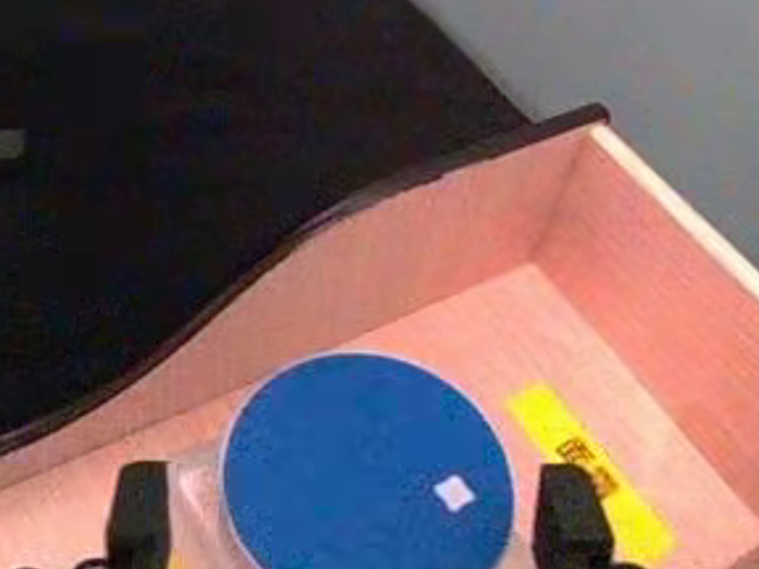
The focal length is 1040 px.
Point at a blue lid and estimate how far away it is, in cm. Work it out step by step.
Position in the image: (357, 486)
Edge pixels: (241, 416), (497, 562)
Apparent size = √((497 - 241)² + (562 - 416)²) = 295 px
Actual size ≈ 5.1 cm
Distance from the camera = focal length · actual size / apparent size = 1040 · 5.1 / 295 = 18.0 cm
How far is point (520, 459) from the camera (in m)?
0.253
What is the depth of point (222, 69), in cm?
47.0
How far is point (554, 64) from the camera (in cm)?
45.1
